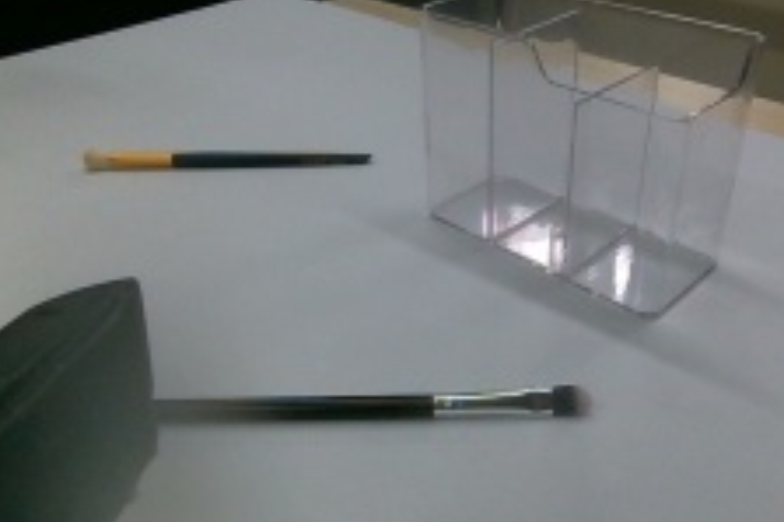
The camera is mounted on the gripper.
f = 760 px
Comparing how far the organizer located at (x=638, y=71) and the pencil located at (x=103, y=159) are from the camera, the nearer is the organizer.
Edge to edge, the organizer located at (x=638, y=71) spans 5.2 inches.
The pencil located at (x=103, y=159) lies at a distance from the organizer located at (x=638, y=71) of about 11.3 inches.
